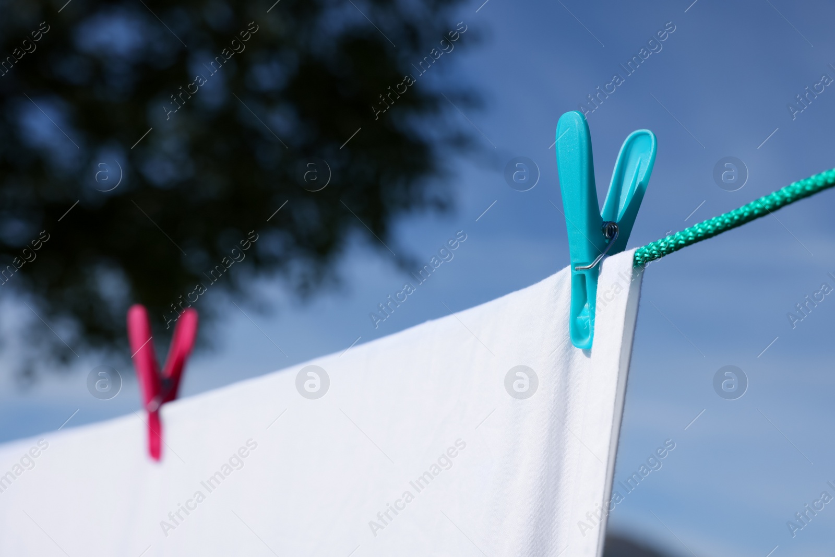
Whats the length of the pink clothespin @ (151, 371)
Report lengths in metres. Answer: Roughly 0.076 metres at its longest.
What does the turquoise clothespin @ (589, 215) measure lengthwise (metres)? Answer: Looks like 0.069 metres.
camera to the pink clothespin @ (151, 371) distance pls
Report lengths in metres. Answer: It's 0.473 metres away.
